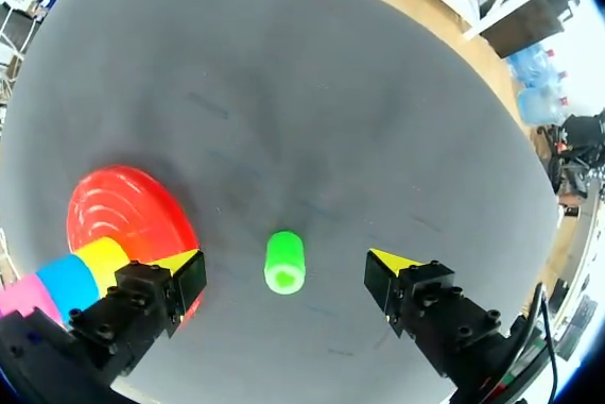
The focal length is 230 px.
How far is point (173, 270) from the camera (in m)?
0.078
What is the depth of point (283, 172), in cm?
17.1
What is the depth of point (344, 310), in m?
0.177
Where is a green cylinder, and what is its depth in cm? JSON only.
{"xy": [286, 262], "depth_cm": 12.2}
